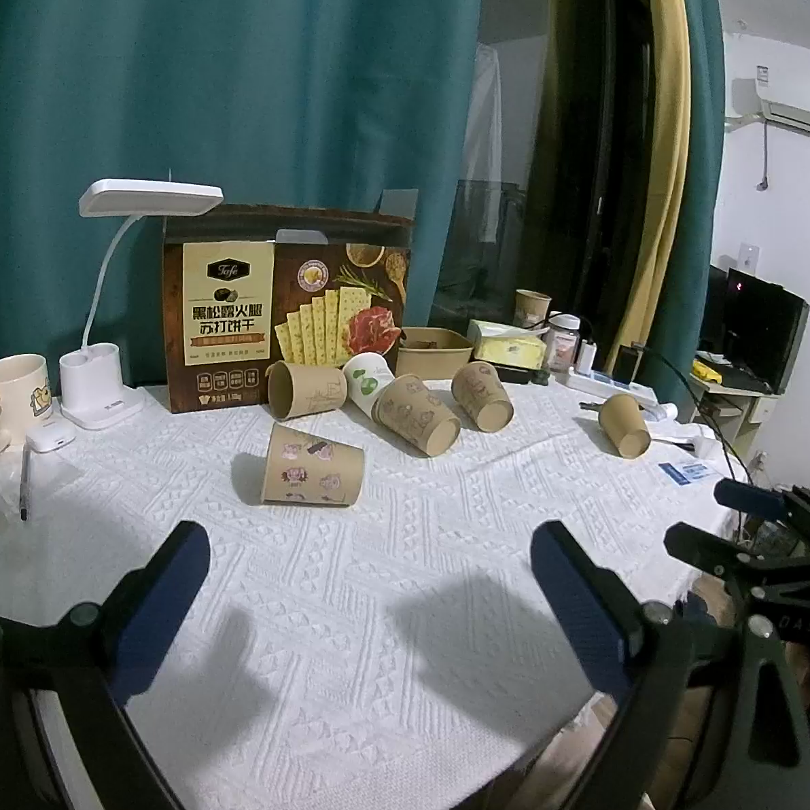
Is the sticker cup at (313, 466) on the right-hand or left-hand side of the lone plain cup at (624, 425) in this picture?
left

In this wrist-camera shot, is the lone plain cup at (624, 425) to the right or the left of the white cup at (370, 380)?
right

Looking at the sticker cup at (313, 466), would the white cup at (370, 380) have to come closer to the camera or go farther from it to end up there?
closer

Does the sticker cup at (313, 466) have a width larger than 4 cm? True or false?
true

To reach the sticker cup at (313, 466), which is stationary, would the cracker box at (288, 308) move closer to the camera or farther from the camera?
closer

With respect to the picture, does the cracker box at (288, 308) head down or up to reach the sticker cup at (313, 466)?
down

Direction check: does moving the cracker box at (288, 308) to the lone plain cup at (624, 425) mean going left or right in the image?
right

